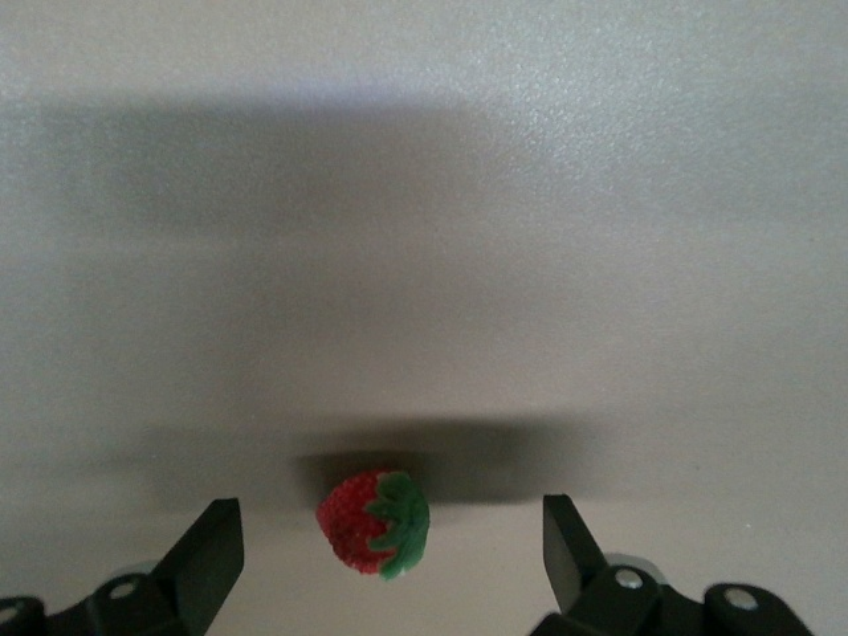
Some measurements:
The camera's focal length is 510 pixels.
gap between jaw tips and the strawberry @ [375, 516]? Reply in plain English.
Measured from the fingertips, the strawberry @ [375, 516] is 1.7 cm away.

